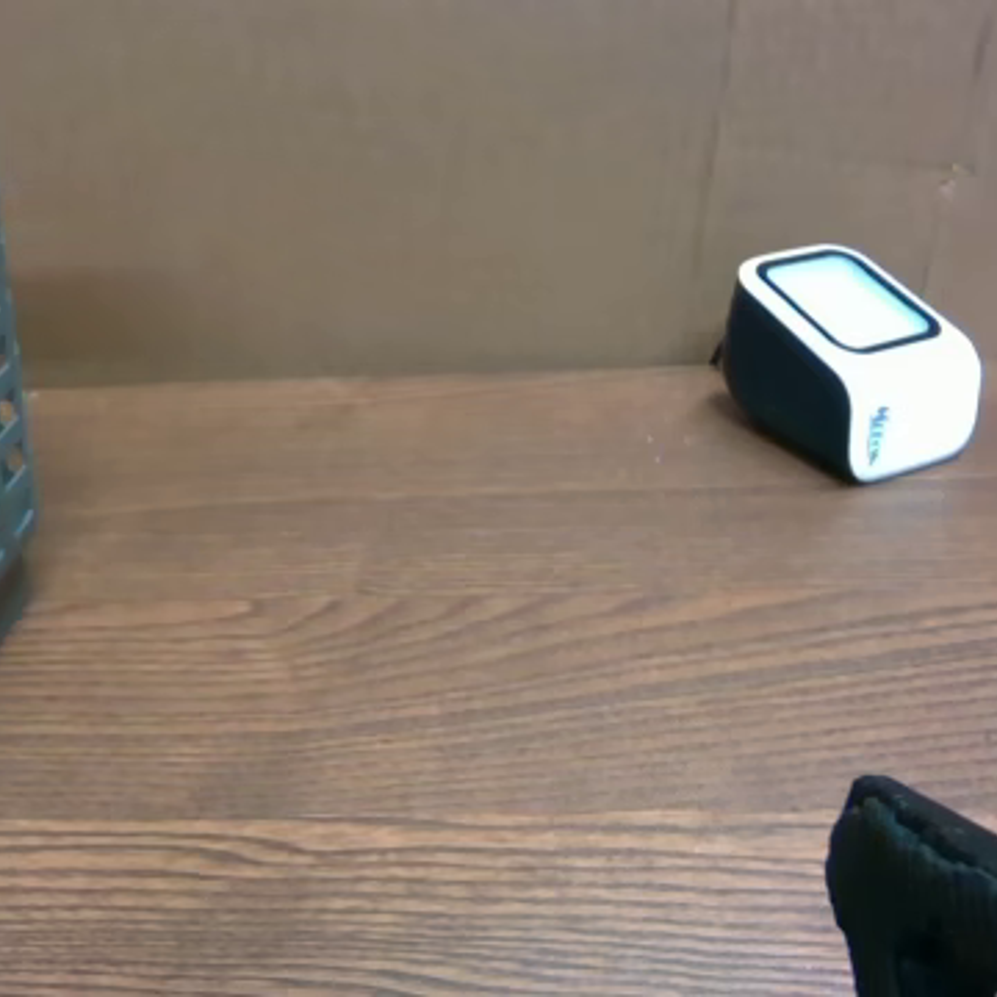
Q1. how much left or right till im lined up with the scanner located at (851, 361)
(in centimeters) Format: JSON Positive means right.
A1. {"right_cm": 23.6}

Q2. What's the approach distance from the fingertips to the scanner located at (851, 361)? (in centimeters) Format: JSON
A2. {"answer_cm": 36.3}

